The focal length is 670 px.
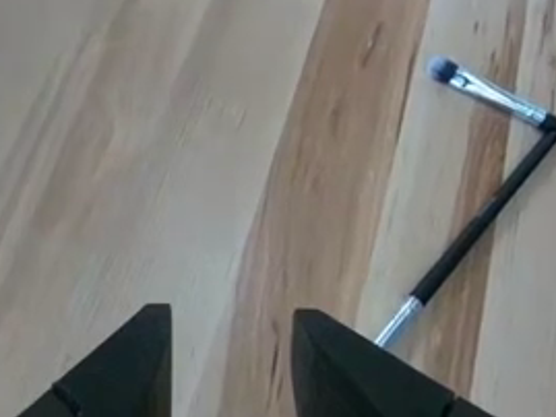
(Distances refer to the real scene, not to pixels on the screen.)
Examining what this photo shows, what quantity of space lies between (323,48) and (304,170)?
58 millimetres

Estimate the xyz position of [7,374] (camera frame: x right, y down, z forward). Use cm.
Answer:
(-8.1, 5.0, 19.0)

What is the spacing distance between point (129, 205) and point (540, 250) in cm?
15.5

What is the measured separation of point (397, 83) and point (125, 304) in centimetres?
14.5

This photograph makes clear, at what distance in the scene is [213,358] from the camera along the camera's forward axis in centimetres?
21.2

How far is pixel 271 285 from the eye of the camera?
228 millimetres

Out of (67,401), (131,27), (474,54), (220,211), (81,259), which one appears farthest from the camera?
(474,54)

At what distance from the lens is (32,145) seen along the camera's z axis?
0.731 ft

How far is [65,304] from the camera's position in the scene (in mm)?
204

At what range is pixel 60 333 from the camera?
20.0 cm

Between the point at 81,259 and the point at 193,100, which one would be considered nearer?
the point at 81,259

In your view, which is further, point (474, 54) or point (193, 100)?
point (474, 54)

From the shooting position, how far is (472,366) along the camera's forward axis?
0.784 ft

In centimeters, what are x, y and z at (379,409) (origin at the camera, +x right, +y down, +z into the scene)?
(1.1, 2.2, 7.3)

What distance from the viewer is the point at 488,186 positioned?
0.274 meters

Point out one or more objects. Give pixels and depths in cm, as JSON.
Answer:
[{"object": "crossed brushes", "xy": [540, 145], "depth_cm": 28.7}]

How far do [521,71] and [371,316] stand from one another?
0.454 feet

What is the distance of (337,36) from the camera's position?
284 mm
